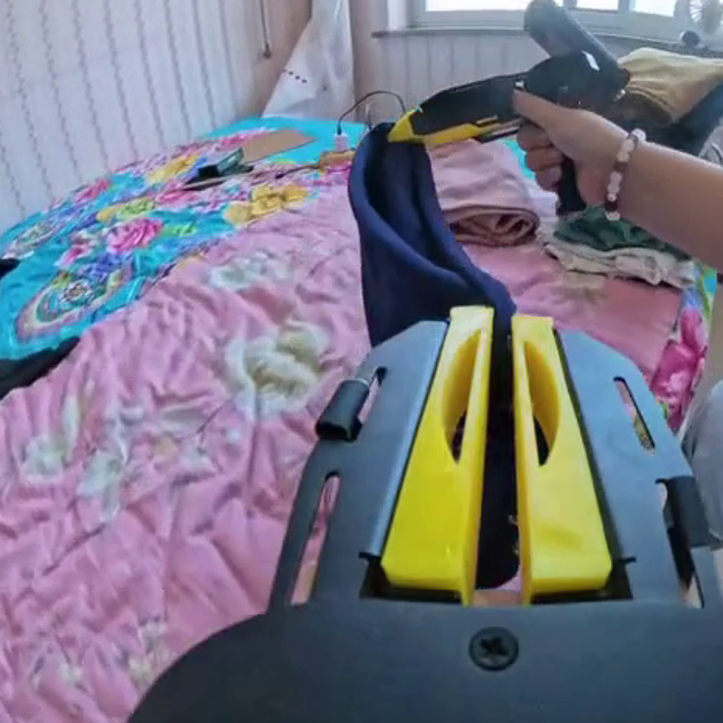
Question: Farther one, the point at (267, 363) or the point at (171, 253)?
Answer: The point at (171, 253).

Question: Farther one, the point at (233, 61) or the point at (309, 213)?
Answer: The point at (233, 61).

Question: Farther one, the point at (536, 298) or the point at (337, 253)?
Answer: The point at (337, 253).

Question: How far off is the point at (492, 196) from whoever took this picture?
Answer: About 73.5 cm.

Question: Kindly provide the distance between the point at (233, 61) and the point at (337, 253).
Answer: About 165.1 cm.

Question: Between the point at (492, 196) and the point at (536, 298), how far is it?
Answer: About 25.6 cm.

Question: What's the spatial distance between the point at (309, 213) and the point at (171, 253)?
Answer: About 32.5 cm.

